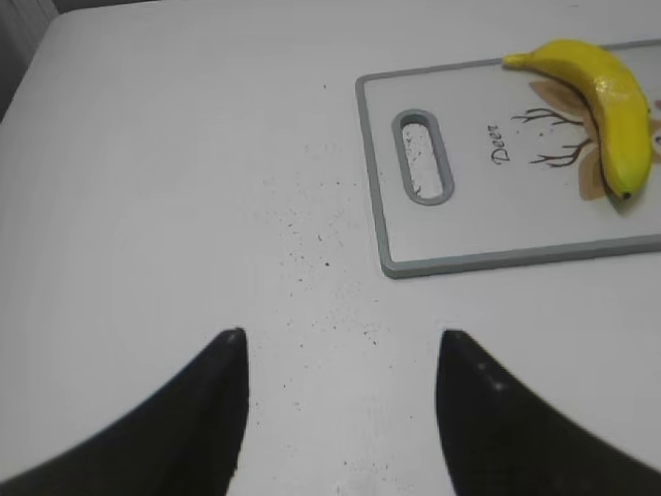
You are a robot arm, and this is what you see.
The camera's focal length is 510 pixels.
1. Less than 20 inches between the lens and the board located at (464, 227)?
Yes
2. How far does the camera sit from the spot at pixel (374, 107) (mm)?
474 millimetres or so.
